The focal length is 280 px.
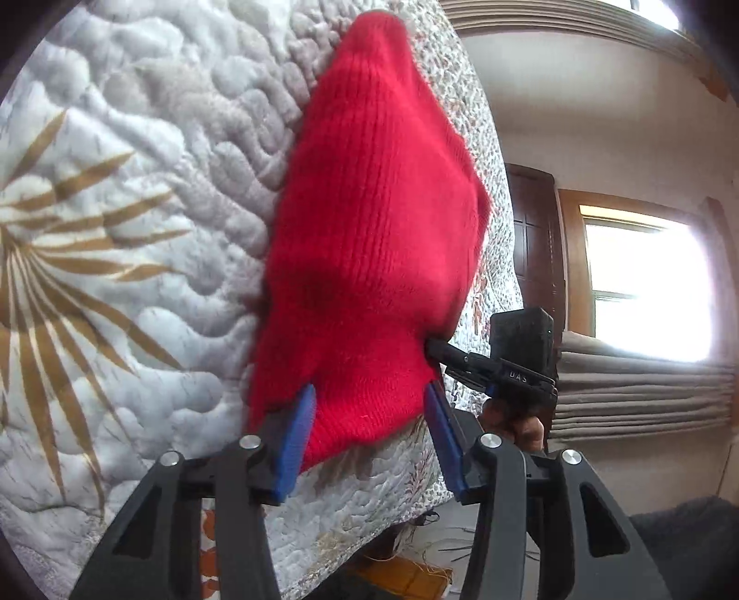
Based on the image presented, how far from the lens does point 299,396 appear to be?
0.324ft

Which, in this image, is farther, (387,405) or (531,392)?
(531,392)

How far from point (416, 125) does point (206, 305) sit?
0.438 feet

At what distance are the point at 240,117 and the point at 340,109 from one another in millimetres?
41

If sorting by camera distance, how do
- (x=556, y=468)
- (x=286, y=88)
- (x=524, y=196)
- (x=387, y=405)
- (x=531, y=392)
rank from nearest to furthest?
(x=556, y=468) < (x=286, y=88) < (x=387, y=405) < (x=531, y=392) < (x=524, y=196)

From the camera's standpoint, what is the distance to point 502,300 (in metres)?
0.595

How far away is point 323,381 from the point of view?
109 millimetres

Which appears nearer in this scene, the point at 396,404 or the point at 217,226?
the point at 217,226

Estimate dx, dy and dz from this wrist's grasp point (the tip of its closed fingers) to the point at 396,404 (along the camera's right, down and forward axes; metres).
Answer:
(0.015, 0.014, 0.011)

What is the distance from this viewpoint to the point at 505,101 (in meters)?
1.375

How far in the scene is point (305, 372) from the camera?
4.01 inches

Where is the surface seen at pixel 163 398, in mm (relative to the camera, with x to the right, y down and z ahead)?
(-65, 27, 69)

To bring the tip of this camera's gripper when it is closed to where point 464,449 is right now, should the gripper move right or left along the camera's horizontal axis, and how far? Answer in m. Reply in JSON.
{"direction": "right", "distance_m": 0.029}

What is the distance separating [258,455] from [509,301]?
684 mm

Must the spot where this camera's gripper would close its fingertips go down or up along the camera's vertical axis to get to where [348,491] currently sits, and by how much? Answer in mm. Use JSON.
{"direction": "down", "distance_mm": 100}

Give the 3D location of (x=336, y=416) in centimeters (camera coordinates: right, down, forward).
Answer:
(-1.3, 4.3, 11.1)

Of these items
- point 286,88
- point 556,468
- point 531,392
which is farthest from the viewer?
point 531,392

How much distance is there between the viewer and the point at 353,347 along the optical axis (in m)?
0.113

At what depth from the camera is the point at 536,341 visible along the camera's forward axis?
0.650ft

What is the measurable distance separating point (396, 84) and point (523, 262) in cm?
143.8

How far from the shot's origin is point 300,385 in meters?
0.102

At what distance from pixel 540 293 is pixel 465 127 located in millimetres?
1256

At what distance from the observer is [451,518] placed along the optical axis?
3.398 ft

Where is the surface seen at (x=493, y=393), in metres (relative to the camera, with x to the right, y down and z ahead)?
(0.096, 0.064, 0.198)

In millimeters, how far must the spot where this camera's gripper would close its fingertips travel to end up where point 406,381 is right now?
29

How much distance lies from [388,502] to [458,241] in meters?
0.252

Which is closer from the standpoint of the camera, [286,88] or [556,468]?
[556,468]
